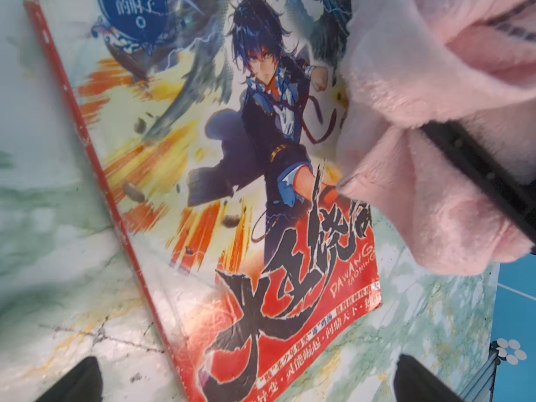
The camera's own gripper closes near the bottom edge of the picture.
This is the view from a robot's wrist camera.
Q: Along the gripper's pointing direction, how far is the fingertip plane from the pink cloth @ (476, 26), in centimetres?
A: 4.6 cm
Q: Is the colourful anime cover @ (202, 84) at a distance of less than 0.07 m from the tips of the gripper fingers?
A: no
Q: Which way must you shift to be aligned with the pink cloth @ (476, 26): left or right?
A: right
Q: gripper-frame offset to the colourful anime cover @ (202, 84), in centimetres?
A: left 1.7 cm, up 7.2 cm, forward 7.5 cm
